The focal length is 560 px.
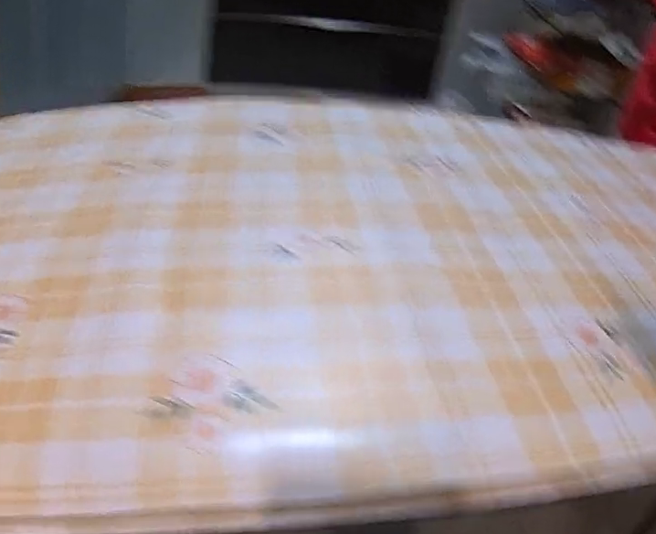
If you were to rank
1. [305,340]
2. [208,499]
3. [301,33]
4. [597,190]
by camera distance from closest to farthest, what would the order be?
1. [208,499]
2. [305,340]
3. [597,190]
4. [301,33]

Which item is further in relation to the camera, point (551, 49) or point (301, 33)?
point (301, 33)

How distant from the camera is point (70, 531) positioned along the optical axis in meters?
0.23

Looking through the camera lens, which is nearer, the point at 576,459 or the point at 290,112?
the point at 576,459

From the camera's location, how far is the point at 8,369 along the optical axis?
1.004ft

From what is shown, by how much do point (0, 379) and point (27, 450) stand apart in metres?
0.06

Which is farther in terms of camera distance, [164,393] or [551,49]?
[551,49]

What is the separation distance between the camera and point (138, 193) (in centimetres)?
49.1

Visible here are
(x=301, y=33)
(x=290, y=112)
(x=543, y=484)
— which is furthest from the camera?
(x=301, y=33)

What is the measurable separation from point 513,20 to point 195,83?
1226 mm

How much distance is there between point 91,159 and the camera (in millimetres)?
553

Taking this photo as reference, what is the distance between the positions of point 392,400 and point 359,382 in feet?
0.07

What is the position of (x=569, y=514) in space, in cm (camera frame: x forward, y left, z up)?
(78.0, -38.2, -39.5)

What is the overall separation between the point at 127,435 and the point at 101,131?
0.46 metres

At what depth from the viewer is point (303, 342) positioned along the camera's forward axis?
34.3 cm

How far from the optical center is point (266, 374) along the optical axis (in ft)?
1.04

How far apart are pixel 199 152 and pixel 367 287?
0.912ft

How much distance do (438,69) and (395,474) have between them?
205.3 cm

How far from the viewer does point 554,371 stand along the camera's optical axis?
338 millimetres

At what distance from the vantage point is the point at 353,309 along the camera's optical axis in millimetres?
375

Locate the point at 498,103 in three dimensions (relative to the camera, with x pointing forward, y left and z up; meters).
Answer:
(1.678, -0.508, 0.532)

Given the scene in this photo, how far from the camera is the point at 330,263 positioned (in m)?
0.42

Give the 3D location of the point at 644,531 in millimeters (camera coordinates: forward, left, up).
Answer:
(631, -436, -364)
